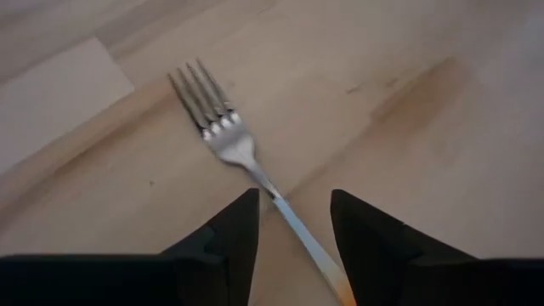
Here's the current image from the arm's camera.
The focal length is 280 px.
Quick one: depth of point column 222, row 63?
About 6 inches.

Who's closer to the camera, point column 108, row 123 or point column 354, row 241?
It's point column 354, row 241.

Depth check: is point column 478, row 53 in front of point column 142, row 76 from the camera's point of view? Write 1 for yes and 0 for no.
0

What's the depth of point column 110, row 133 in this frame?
Close to 6 inches.

